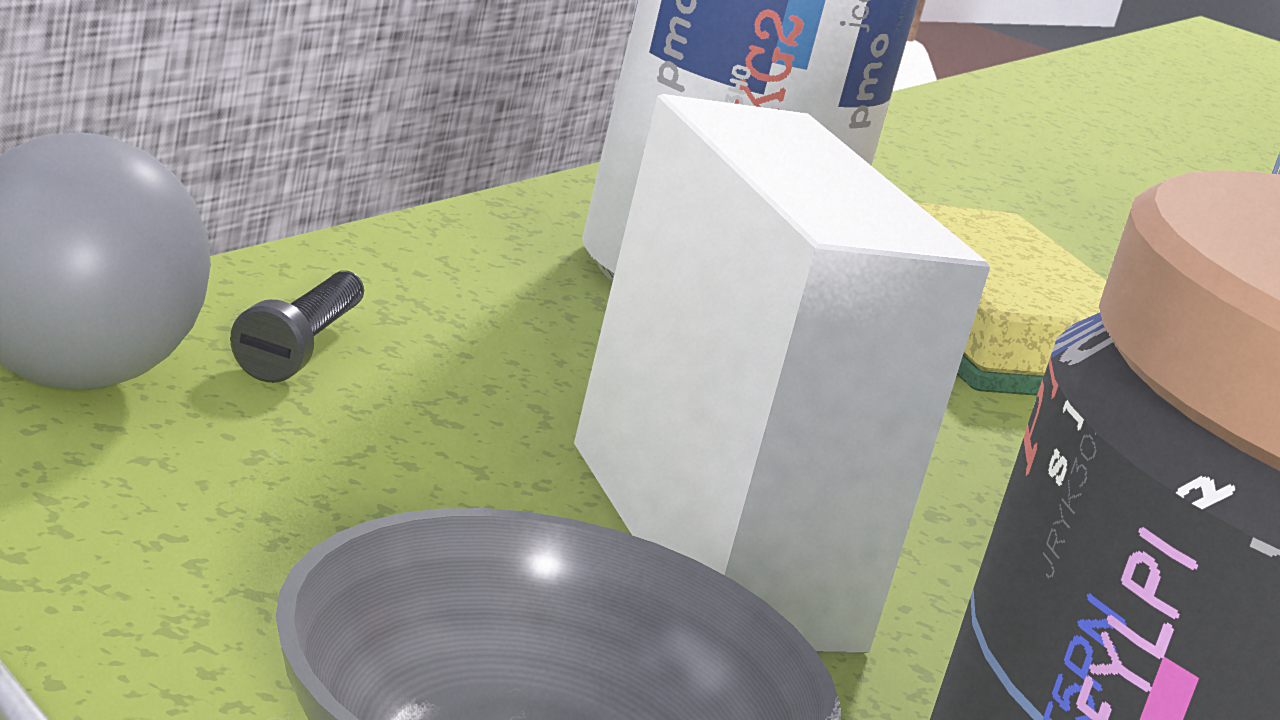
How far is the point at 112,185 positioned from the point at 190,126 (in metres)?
0.526

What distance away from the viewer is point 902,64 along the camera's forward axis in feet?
7.482

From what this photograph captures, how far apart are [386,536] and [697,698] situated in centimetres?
6.4

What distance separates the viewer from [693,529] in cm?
42.0

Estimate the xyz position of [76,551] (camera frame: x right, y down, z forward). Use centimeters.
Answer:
(-10.9, 3.7, 39.1)

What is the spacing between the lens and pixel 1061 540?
0.682 ft

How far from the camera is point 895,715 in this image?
0.406 meters

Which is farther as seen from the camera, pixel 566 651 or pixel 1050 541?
pixel 566 651

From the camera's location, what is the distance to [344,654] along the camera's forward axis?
0.355 meters

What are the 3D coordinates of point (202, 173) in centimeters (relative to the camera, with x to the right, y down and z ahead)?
(-20.7, -8.8, 96.1)

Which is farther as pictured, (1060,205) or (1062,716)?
(1060,205)

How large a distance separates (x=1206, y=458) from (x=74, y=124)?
0.751 m

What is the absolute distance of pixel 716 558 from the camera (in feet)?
1.341

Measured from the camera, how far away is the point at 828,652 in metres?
0.423

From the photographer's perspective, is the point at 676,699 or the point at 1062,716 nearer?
the point at 1062,716

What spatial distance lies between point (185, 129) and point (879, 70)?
0.463 meters

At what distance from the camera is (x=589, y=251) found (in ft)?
1.973

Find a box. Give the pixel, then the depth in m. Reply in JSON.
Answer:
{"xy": [776, 361], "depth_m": 0.390}
